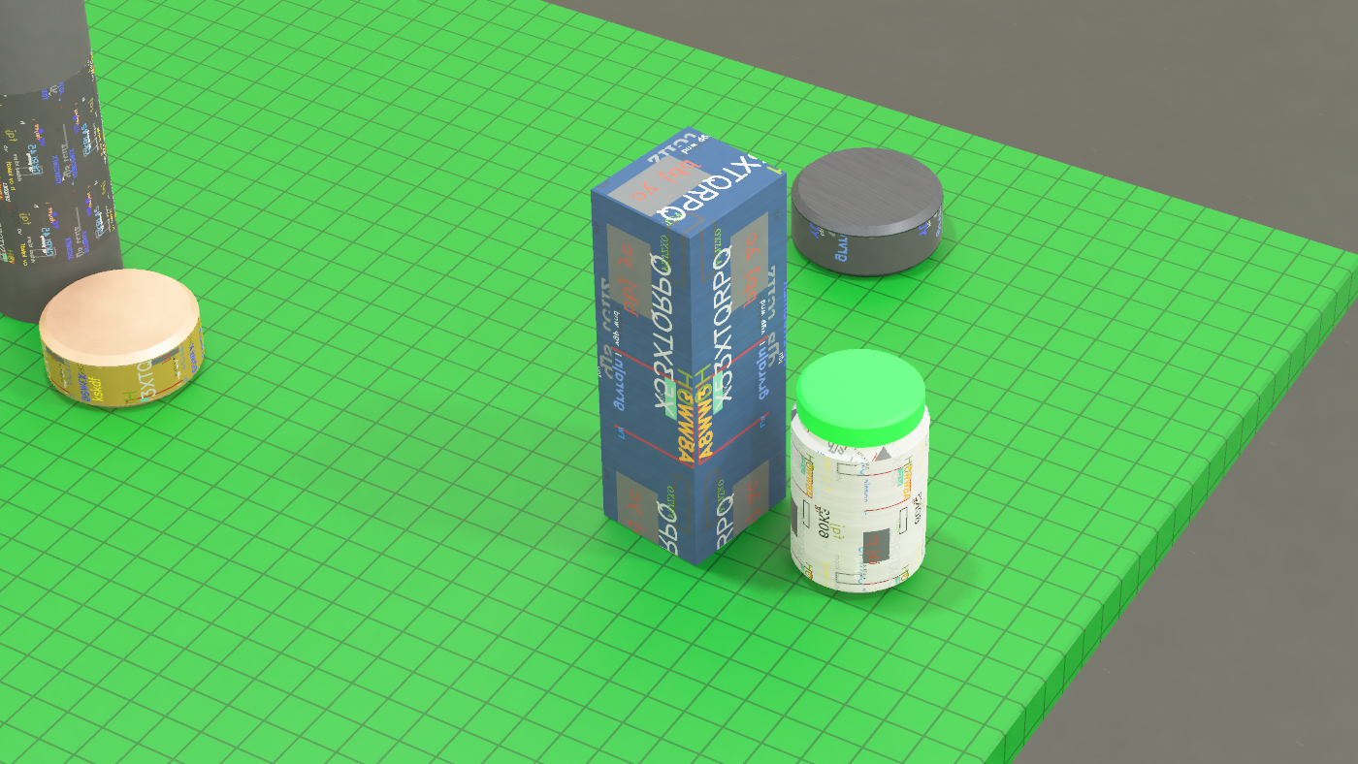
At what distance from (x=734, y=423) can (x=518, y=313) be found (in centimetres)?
23.5

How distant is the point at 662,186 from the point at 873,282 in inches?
11.94

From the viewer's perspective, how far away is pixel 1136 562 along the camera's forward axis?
5.516ft

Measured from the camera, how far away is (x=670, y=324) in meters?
1.595

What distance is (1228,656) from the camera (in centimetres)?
293.3

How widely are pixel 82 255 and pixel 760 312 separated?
0.417 metres

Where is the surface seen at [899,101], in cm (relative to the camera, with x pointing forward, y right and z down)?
(363.2, 23.8, -30.3)

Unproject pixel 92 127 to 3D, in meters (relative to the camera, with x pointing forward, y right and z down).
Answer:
(1.798, -0.313, -0.136)

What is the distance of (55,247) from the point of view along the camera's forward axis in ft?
5.963

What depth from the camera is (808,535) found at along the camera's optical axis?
1.645 meters

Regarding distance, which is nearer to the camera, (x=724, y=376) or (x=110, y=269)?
(x=724, y=376)

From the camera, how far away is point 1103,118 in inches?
141.67

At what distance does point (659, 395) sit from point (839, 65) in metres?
2.099

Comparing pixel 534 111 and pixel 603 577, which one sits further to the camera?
pixel 534 111

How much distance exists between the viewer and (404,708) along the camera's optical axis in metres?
1.602

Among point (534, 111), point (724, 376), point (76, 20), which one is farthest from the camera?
point (534, 111)

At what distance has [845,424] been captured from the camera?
159.4 centimetres

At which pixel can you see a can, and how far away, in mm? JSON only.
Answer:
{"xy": [866, 212], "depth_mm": 1856}
